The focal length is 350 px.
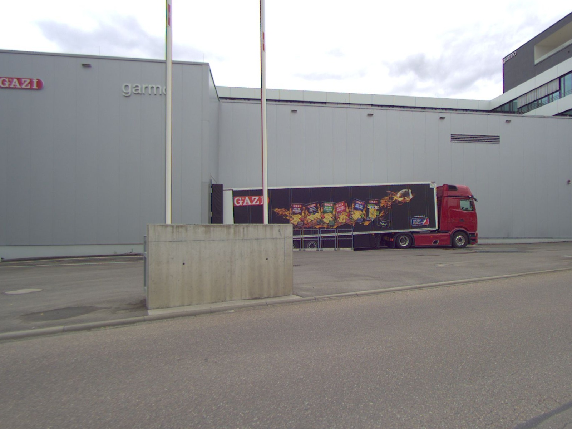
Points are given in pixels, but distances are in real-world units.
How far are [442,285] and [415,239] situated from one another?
45.3ft

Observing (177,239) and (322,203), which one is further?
(322,203)

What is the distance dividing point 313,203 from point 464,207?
389 inches

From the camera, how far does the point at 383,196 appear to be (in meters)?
20.9

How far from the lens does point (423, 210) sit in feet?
69.2

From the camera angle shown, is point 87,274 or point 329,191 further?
point 329,191

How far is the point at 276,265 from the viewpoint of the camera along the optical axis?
6.94 metres

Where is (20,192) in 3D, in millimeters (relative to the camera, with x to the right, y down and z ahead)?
(-12681, -1010, 17743)

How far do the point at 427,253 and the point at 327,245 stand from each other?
529 centimetres

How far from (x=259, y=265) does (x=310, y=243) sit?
1389cm

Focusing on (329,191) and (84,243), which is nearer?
(84,243)

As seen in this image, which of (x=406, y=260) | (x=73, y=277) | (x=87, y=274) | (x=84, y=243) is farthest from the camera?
(x=84, y=243)

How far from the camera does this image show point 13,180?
1771 cm

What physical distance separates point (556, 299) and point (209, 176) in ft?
54.0

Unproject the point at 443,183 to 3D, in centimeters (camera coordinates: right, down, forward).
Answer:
(983, -184, 2131)

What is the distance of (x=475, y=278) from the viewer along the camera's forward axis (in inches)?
347

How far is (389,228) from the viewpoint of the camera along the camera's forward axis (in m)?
20.9

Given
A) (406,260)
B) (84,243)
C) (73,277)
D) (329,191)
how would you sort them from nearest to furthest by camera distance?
1. (73,277)
2. (406,260)
3. (84,243)
4. (329,191)

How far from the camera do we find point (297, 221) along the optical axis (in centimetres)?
2041

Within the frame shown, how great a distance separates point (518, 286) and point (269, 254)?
19.1 feet

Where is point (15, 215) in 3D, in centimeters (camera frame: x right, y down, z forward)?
(-1284, 5, 1768)

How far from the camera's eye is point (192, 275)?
6199 mm

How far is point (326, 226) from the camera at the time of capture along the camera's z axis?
20521 mm
